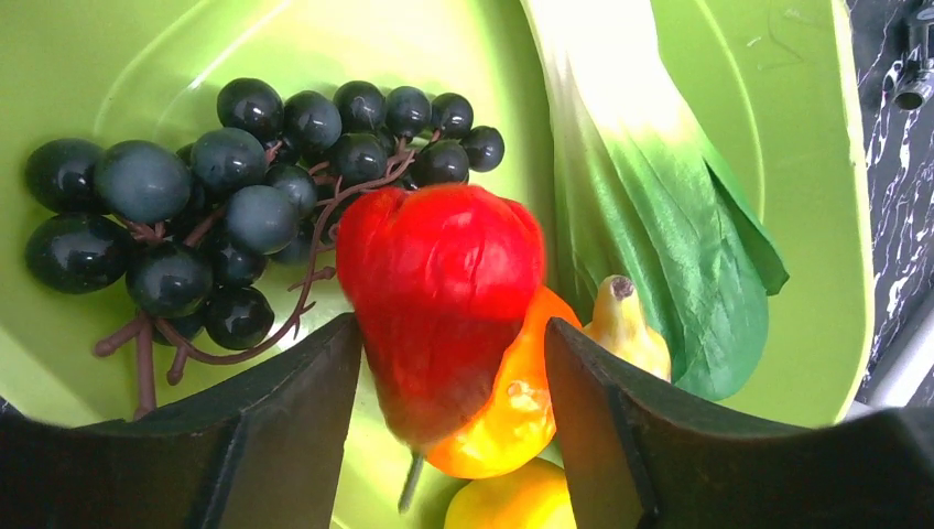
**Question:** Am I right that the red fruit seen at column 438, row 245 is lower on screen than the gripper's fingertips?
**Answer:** no

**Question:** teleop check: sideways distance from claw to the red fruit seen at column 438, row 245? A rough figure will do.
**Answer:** left 2 millimetres

